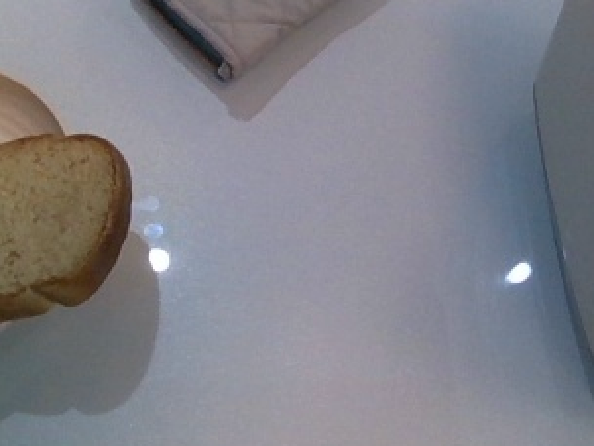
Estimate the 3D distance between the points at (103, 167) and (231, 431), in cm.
15.6
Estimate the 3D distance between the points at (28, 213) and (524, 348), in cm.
28.3
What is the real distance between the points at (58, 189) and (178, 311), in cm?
9.7
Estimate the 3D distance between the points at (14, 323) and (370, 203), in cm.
22.3
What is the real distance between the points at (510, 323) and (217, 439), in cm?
18.5
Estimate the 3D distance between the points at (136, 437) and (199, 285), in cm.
9.1
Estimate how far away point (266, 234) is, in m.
0.462
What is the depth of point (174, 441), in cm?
40.2
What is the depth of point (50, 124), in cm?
46.6
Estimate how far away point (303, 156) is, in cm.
50.7
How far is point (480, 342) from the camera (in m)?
0.432
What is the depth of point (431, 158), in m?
0.527
